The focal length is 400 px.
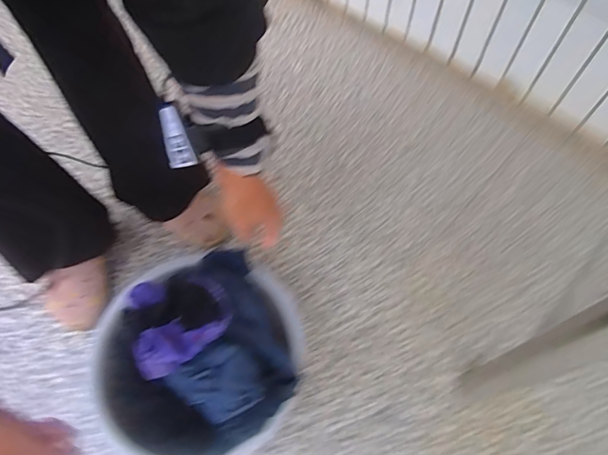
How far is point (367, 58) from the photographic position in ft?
3.554

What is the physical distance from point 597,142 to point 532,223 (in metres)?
0.248

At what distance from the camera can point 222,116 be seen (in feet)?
1.216

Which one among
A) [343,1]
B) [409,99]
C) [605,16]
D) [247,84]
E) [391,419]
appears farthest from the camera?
[343,1]

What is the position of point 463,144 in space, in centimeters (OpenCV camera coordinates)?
(35.5, -18.6, 88.9)

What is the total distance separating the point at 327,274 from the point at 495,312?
31.6 centimetres

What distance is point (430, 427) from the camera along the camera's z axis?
0.641 meters

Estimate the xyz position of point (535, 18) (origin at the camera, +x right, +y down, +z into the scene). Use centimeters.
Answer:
(47.3, -42.6, 81.6)

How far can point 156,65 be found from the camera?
563 millimetres

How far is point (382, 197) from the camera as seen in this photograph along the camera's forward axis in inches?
33.78

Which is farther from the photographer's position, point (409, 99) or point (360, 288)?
point (409, 99)

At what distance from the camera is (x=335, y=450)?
2.100ft

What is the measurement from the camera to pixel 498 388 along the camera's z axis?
671 millimetres

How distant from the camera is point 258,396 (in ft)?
1.615

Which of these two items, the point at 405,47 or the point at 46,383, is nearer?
the point at 46,383

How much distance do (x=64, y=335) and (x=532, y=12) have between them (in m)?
1.110

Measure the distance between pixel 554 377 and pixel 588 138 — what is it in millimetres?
532

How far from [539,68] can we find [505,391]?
0.682 meters

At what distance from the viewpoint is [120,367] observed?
0.720m

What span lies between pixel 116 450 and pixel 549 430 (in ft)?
2.290

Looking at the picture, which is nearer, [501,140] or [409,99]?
[501,140]

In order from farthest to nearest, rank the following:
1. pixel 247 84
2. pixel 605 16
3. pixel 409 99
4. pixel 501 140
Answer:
pixel 409 99, pixel 501 140, pixel 605 16, pixel 247 84

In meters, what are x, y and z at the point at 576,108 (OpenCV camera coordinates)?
(0.594, -0.259, 0.871)
